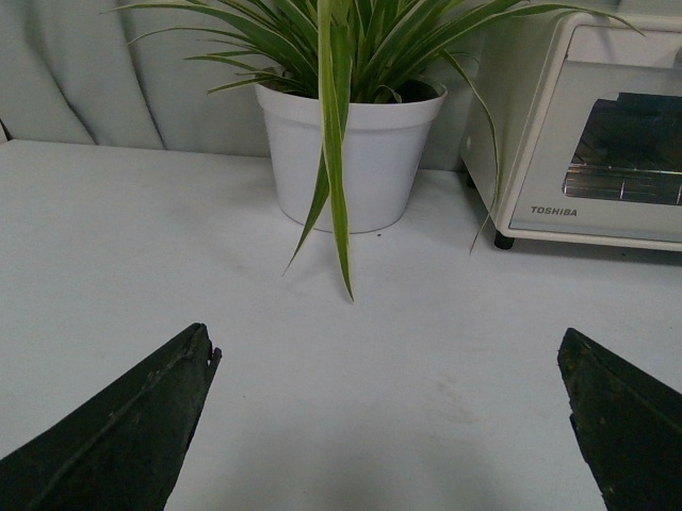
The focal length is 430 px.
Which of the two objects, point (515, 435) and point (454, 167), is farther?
point (454, 167)

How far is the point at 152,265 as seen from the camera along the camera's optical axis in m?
0.360

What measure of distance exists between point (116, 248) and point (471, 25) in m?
0.362

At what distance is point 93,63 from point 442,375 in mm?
525

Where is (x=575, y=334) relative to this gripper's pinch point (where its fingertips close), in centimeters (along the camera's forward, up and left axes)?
(-0.7, 0.2, -4.2)

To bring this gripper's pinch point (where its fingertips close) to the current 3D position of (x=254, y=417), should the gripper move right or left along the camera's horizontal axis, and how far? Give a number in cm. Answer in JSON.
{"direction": "left", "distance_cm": 5.9}

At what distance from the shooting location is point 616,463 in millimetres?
80

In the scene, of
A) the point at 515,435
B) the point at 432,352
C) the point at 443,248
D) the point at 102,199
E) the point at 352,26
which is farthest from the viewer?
the point at 102,199

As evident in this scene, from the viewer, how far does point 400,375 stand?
27.4 centimetres

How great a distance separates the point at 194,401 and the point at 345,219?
206 mm

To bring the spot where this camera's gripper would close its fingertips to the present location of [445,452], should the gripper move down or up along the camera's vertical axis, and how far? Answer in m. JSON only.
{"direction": "down", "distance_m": 0.085}

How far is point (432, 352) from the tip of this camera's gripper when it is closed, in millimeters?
202

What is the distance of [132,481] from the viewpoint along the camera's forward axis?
0.070 metres

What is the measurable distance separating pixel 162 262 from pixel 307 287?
13.0cm

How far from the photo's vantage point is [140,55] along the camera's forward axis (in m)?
0.494

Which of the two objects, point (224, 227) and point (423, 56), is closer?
point (423, 56)

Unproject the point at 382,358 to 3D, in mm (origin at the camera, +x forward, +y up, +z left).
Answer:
(285, -65, -28)

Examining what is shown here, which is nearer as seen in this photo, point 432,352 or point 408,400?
point 408,400

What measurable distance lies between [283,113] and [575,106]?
0.739 ft

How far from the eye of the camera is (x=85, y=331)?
0.957ft

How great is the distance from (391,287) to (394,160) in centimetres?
11.4

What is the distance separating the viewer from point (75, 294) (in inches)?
12.77

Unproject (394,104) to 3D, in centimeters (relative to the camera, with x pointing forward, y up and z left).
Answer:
(32.9, 12.2, -4.2)

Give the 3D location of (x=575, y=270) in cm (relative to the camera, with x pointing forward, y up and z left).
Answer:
(38.8, -0.9, -21.6)

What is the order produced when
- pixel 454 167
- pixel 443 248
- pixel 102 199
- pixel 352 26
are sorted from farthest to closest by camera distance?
pixel 454 167
pixel 102 199
pixel 443 248
pixel 352 26

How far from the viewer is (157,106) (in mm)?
537

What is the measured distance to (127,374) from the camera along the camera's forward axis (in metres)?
0.077
